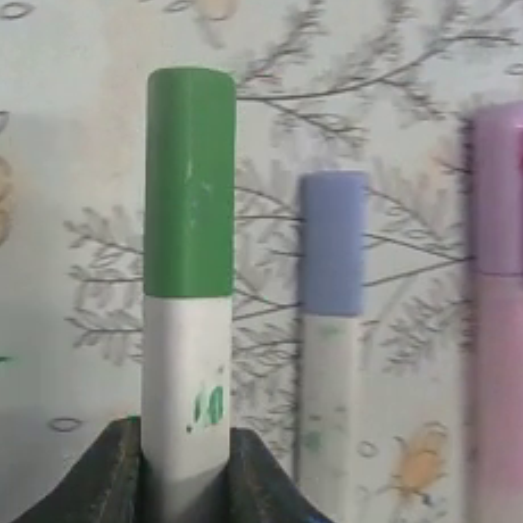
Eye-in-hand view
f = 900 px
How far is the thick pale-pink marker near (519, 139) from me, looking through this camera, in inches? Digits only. 8.2
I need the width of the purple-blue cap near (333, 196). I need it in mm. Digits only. 13
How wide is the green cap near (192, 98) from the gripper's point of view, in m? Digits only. 0.011
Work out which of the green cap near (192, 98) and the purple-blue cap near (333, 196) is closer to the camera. green cap
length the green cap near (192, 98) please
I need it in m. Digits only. 0.029
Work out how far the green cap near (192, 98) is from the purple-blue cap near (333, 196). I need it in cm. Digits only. 7.9
